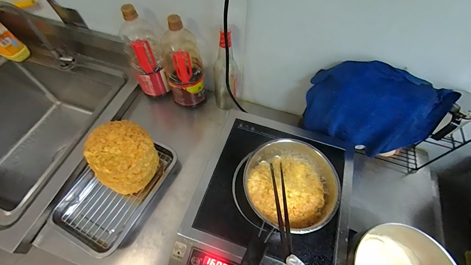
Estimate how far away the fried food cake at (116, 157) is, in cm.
58.9
